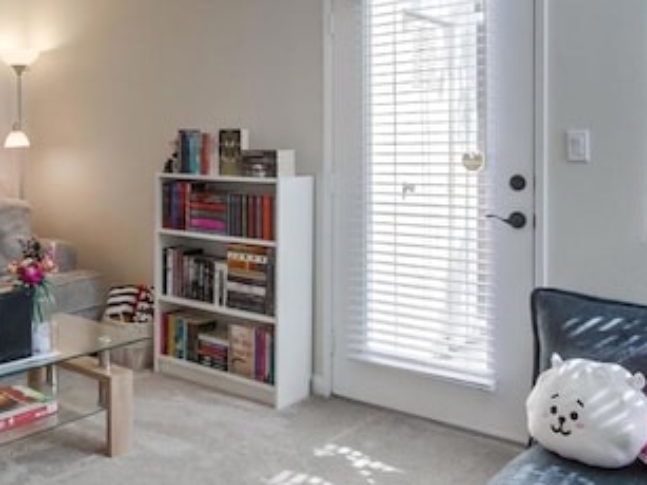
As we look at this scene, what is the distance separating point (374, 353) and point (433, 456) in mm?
580

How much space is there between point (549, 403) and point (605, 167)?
0.93 m

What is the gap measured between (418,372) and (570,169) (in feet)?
3.45

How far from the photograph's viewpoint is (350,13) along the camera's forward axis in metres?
3.37

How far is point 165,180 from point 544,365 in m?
2.02

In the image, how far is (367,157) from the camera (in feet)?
11.2

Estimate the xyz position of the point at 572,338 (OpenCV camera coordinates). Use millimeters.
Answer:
(805, 305, 2709)

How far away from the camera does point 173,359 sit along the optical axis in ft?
12.6

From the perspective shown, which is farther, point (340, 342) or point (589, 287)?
point (340, 342)

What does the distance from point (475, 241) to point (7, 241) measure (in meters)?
2.50

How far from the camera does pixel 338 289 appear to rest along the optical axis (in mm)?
3571

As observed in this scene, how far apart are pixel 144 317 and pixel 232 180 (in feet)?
3.32

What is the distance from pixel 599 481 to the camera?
234cm

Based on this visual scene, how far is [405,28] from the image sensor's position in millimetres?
3241

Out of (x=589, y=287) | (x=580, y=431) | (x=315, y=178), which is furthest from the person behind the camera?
(x=315, y=178)

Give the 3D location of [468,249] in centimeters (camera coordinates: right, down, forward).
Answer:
(57, 2, 320)

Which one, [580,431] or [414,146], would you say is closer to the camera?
[580,431]

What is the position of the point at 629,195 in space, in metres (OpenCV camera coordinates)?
(1.06, -0.18, 2.88)

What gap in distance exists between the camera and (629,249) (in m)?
2.90

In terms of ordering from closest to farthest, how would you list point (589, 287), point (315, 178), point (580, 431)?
point (580, 431)
point (589, 287)
point (315, 178)

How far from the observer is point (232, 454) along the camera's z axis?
2.93 m

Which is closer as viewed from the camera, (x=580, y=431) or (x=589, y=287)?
(x=580, y=431)

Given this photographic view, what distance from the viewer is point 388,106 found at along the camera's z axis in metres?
3.32
